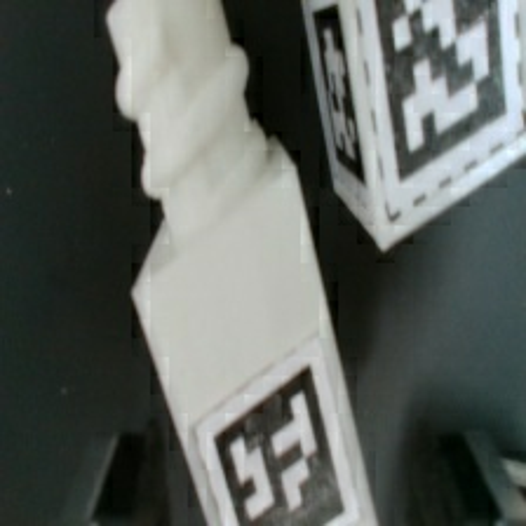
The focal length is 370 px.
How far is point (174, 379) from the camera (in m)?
0.068
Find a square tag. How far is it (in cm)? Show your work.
Location: (275, 454)
Endpoints: (205, 461), (340, 430)
Apparent size = √((340 - 205)² + (461 - 430)²) = 139 px
True size ≈ 2.6 cm
Distance from the camera = focal length · true size / apparent size = 370 · 2.6 / 139 = 6.9 cm
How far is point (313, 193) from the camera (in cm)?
9.4
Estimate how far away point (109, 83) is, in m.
0.086
